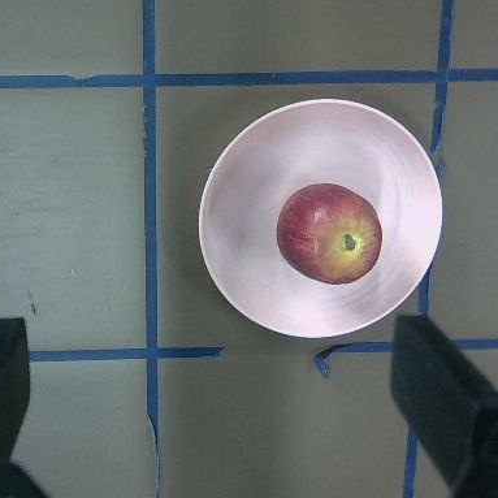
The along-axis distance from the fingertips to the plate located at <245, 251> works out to 33.9 centimeters.
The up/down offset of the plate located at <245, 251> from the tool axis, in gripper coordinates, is 8.9 centimeters down.
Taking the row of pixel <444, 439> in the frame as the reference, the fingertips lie above it.
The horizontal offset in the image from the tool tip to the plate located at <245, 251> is 4.7 centimeters right.
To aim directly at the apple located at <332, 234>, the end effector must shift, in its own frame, down.
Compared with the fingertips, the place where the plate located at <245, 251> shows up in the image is higher.
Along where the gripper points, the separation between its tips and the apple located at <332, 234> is 27.6 centimeters.
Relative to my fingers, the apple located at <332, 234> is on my right.
